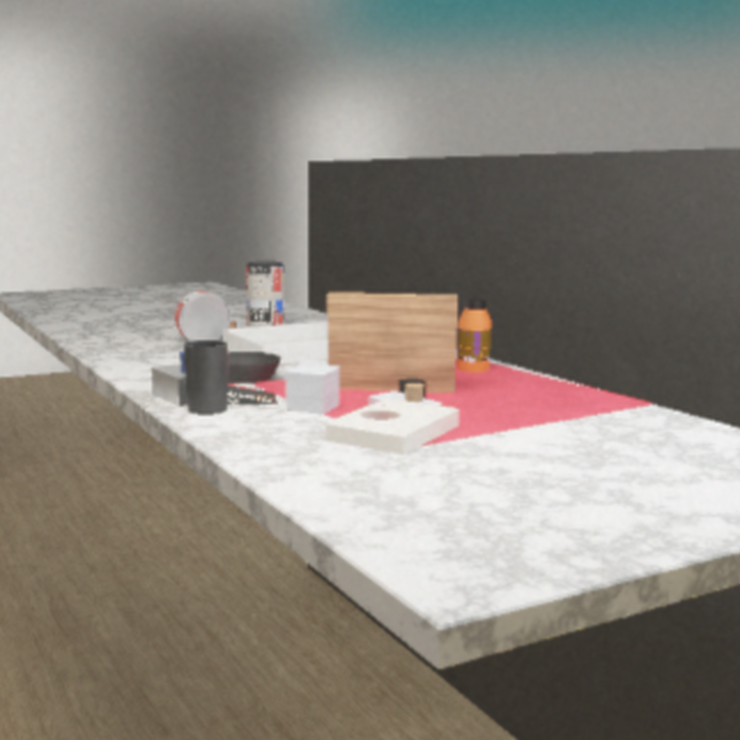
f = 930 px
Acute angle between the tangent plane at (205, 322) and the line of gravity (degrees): 0
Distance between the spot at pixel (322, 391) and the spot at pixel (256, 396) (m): 0.11
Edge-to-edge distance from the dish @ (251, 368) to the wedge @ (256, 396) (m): 0.04
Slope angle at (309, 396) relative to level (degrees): 90
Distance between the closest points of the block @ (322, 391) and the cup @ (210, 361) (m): 0.07
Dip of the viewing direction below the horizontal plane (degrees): 12
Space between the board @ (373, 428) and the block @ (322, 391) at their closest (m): 0.06
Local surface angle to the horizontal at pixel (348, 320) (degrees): 90
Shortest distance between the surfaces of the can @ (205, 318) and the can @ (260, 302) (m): 0.08
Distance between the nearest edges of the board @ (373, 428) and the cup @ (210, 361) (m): 0.16
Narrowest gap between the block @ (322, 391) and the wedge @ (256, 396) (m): 0.02
